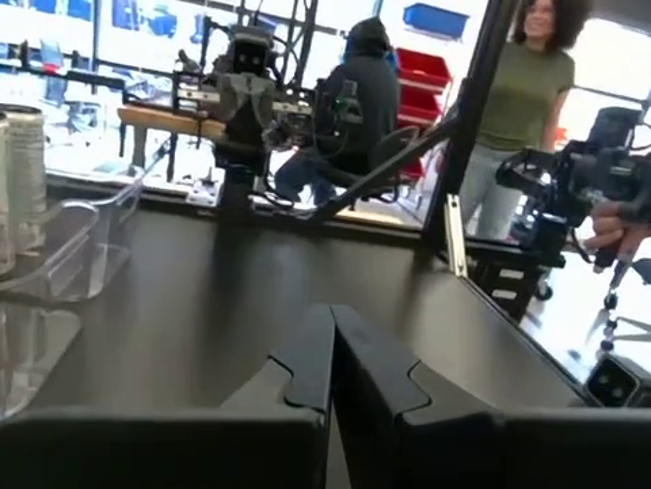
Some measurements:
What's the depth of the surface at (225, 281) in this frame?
452 mm.

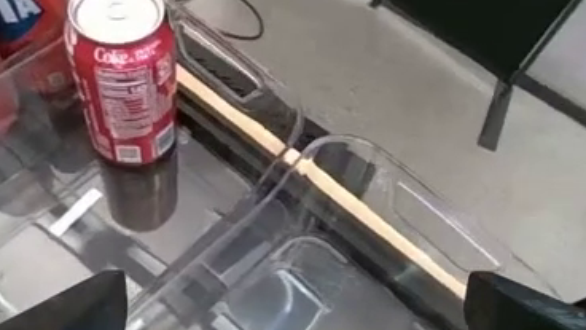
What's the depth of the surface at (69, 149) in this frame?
390 mm.

